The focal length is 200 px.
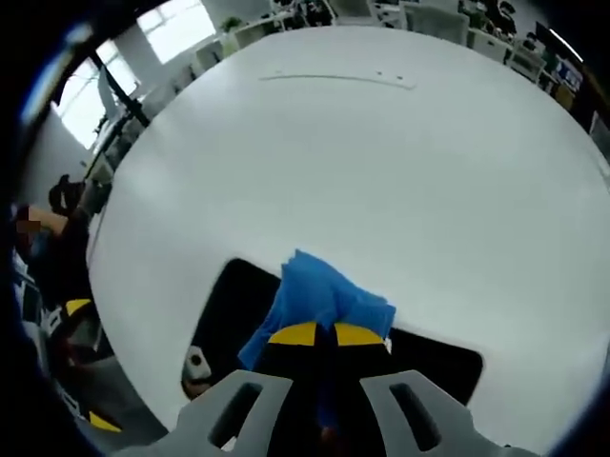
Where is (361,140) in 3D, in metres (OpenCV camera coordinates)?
(0.047, -0.097, 0.191)

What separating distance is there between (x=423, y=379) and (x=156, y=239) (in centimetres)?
29.1

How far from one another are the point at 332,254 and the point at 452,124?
0.728 ft

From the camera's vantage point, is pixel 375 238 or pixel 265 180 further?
pixel 265 180

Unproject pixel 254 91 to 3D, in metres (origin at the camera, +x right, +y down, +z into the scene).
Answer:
(-0.115, -0.259, 0.289)

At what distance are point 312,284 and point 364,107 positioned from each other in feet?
0.727

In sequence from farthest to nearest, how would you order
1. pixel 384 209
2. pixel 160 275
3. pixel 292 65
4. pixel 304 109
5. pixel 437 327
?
1. pixel 292 65
2. pixel 304 109
3. pixel 160 275
4. pixel 384 209
5. pixel 437 327

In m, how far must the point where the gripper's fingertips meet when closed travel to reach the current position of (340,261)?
0.041

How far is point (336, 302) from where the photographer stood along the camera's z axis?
113 millimetres

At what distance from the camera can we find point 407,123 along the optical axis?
7.53 inches

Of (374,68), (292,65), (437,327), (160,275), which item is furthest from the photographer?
(292,65)

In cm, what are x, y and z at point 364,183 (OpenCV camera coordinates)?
(4.2, -4.4, 17.0)

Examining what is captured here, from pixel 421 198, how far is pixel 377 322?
0.362 feet

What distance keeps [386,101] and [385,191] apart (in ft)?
0.497

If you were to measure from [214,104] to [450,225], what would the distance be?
44.2cm

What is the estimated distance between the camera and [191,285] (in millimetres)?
166

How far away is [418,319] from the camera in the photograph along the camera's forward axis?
12.1 cm

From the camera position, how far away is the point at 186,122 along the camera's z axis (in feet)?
1.021

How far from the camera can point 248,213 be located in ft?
0.596

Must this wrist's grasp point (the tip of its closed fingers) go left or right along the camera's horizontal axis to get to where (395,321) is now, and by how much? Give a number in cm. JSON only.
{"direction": "right", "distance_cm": 4.3}

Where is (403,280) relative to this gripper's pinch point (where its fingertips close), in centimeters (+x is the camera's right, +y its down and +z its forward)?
(5.2, -2.1, 0.6)

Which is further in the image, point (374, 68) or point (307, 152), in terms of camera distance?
point (374, 68)

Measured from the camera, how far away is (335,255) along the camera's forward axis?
0.496ft

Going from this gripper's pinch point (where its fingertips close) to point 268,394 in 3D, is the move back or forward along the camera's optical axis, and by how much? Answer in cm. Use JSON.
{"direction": "back", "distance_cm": 7.8}

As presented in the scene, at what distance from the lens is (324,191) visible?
0.174 m

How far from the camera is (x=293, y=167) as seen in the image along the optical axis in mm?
192

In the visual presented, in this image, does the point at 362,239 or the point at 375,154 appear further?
the point at 375,154
